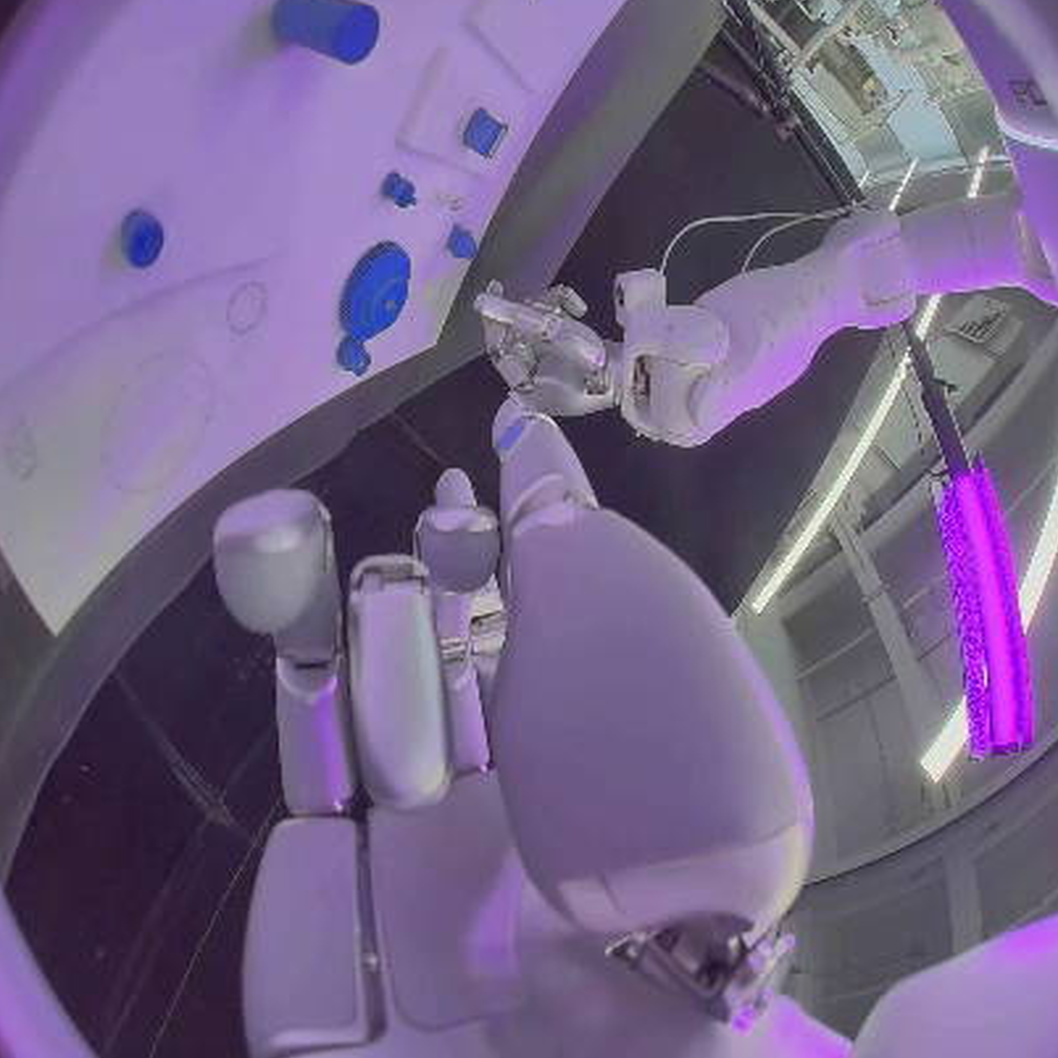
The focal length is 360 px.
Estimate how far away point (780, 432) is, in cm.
108.5
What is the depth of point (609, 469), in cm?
112.5
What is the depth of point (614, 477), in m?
1.136
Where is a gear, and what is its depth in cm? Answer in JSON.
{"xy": [372, 285], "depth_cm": 18.9}
